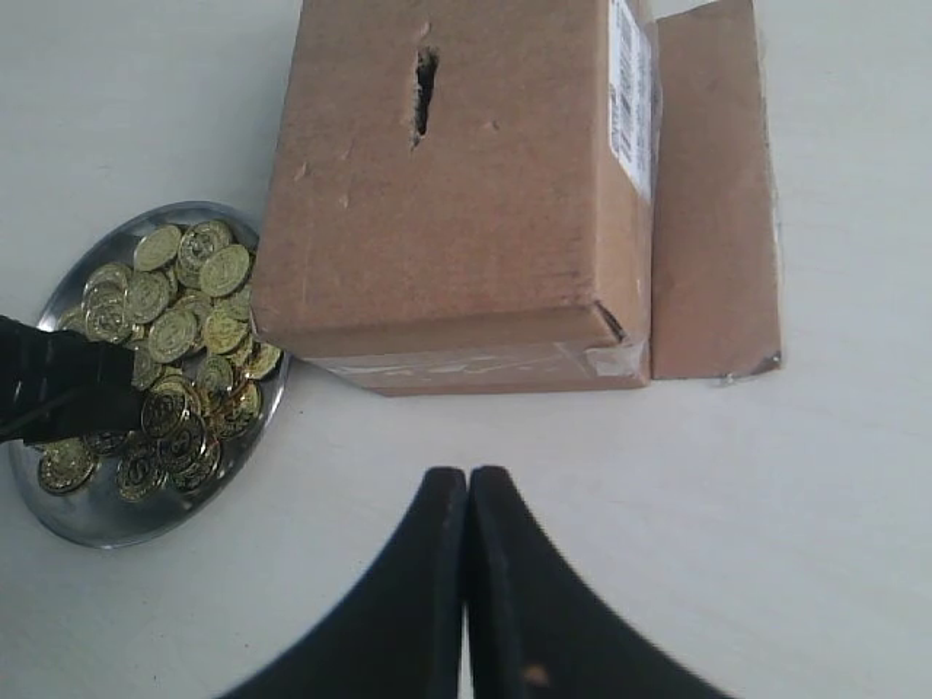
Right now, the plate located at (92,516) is 14 inches from the gripper tips.
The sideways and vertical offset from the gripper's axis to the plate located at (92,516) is 8 inches to the left and 7 inches down.
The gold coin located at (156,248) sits 15 inches from the gripper's fingertips.
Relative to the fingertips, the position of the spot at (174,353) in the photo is higher.
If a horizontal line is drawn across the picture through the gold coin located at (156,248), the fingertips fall below it.
